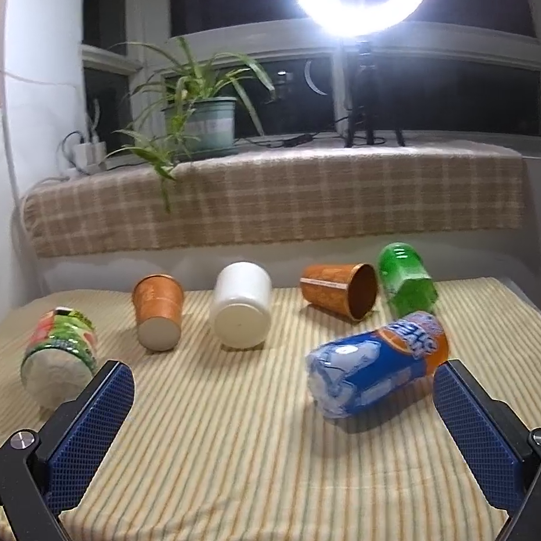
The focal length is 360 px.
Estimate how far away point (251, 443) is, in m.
0.264
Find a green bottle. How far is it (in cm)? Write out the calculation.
Position in the image: (411, 290)
Edge pixels: (383, 289), (427, 272)
Size in pixels = √((427 − 383)² + (289 − 272)²) = 47 px
True size ≈ 5.8 cm
Depth = focal length × true size / size in pixels = 360 × 5.8 / 47 = 44.4 cm
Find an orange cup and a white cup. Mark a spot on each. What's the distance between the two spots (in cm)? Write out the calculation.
Orange cup: at (340, 288), depth ≈ 41.1 cm
White cup: at (239, 312), depth ≈ 37.3 cm
Gap in the image plane ≈ 11.4 cm
Depth gap = 41.1 − 37.3 = 3.8 cm
Distance = √(gap in the image plane² + depth gap²) = √(11.4² + 3.8²) = 12.0 cm
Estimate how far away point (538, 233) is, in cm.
51.4
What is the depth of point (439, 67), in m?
1.099
